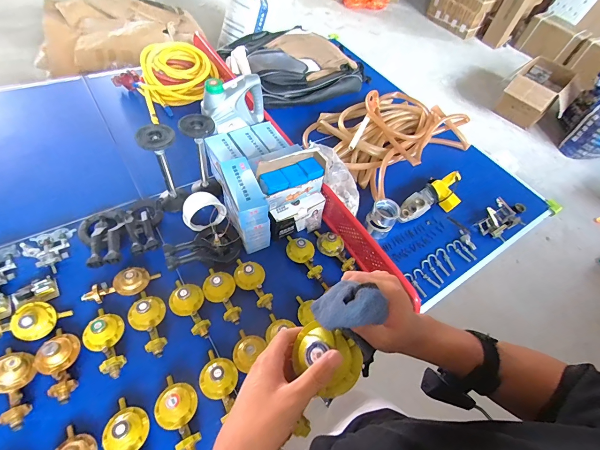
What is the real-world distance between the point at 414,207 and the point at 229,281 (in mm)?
676

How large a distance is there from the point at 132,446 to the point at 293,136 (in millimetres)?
1278

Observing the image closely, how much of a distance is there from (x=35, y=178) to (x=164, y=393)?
2.619 feet

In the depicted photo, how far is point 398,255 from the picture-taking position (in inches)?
40.17

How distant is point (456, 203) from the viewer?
1142 mm

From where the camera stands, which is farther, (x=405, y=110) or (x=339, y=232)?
(x=405, y=110)

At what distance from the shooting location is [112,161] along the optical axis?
1.099m

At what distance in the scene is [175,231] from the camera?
0.984 m

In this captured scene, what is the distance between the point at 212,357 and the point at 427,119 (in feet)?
4.371

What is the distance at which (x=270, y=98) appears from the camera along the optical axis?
1433 mm

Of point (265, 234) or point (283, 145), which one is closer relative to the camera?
point (265, 234)

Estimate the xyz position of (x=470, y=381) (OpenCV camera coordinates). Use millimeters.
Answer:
(227, 208, 406)

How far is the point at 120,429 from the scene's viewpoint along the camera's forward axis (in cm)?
62.1

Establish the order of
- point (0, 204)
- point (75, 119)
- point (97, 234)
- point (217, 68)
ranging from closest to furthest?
1. point (97, 234)
2. point (0, 204)
3. point (75, 119)
4. point (217, 68)

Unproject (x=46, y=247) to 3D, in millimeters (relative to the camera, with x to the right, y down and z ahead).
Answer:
(-684, 59, 850)

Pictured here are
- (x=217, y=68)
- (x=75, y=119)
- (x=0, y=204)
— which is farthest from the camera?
(x=217, y=68)

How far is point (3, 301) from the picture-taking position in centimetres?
78.0

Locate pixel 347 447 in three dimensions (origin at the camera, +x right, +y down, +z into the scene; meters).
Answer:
(0.071, 0.328, 0.456)

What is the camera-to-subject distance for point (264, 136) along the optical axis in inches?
41.38

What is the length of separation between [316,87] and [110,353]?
1322 mm

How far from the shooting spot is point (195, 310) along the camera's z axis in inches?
31.35

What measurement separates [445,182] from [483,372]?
91.4cm

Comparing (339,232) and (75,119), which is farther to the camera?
(75,119)
